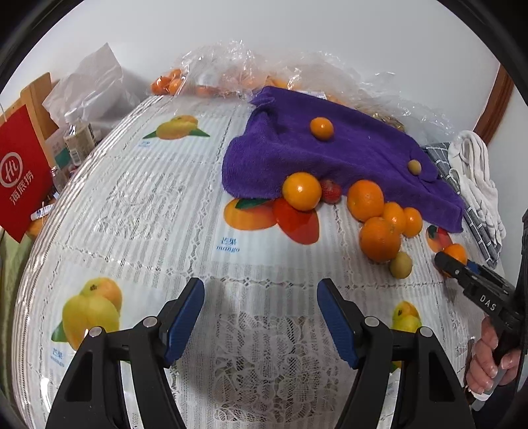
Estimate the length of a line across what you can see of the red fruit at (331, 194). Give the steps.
Actual size: about 2.3 cm
Edges: (330, 180), (332, 204)
Size in the image = sqrt((332 - 330)^2 + (204 - 180)^2) = 24 px
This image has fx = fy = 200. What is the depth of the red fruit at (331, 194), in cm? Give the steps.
Depth = focal length * actual size / size in the image = 200 * 2.3 / 24 = 19.2 cm
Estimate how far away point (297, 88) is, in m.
0.312
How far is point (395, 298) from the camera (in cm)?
14.4
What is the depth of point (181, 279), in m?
0.127
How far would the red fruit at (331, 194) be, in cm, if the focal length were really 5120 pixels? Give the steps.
Depth = focal length * actual size / size in the image = 5120 * 2.3 / 24 = 490.7 cm
